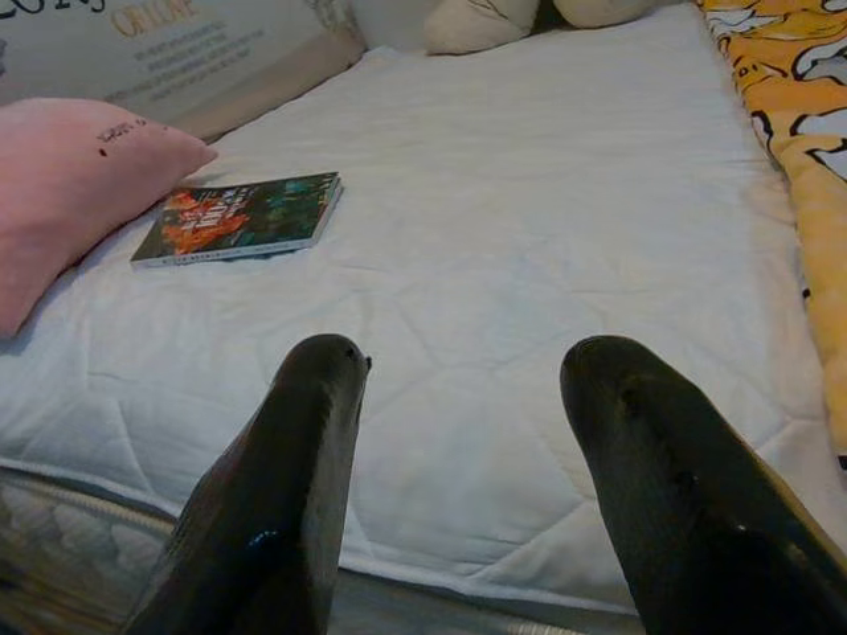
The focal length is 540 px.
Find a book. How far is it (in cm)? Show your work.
Pixel: (240, 216)
Edges: (149, 229), (330, 211)
Apparent size = sqrt((330 - 149)^2 + (229 - 211)^2) = 182 px
Actual size ≈ 19.8 cm
Depth = focal length * actual size / apparent size = 540 * 19.8 / 182 = 58.7 cm
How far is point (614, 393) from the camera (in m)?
0.083
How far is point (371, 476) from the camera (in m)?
0.322
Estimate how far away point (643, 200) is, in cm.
46.0
